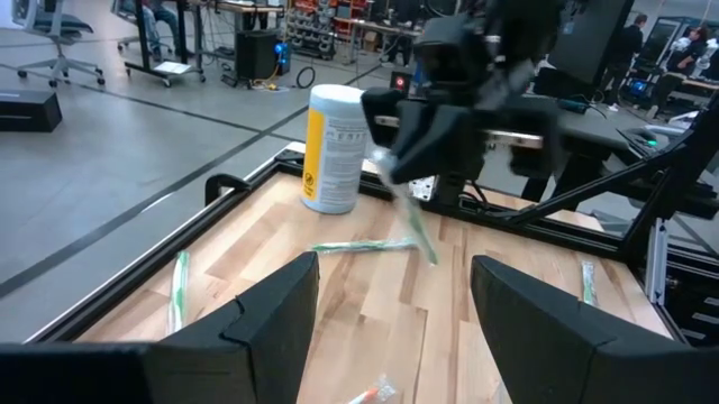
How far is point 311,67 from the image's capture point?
16.936ft

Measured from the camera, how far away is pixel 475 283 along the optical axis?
105mm

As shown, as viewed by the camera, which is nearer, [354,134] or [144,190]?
[354,134]

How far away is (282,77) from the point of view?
16.380 feet

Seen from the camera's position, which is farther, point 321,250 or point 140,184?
point 140,184

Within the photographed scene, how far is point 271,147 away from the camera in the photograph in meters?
3.026

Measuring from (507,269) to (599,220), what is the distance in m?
0.887

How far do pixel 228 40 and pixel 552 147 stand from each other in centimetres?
541.6

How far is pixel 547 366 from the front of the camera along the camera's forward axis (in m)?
0.071

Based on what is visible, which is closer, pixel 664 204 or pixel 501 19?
pixel 501 19

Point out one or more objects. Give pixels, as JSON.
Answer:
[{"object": "wrapped green-and-white toothbrush", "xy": [415, 225]}]

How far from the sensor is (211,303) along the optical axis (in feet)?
1.483

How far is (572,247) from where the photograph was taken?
0.710m

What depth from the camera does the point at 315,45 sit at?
17.913ft

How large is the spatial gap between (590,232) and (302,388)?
2.145ft

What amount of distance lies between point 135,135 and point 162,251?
9.292 ft

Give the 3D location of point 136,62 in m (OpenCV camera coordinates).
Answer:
(-2.738, -1.742, 4.365)

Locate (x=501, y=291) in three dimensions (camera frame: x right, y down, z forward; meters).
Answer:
(0.033, 0.021, 0.087)
